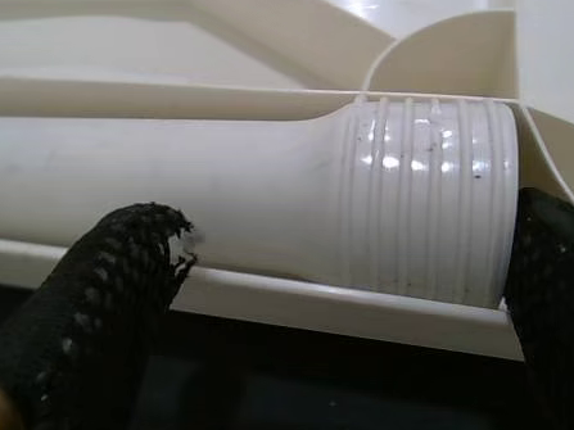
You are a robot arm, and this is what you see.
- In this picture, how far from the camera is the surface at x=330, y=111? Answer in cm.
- The camera is 11.9 cm from the surface at x=330, y=111.
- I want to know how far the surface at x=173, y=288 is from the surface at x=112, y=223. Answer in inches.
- The distance is about 0.9 in.
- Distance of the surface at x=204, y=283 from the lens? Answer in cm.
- 10.0 cm, roughly.
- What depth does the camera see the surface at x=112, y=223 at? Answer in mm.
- I'd estimate 74 mm.
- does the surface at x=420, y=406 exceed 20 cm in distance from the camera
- No
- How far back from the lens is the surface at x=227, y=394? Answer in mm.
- Close to 129 mm.
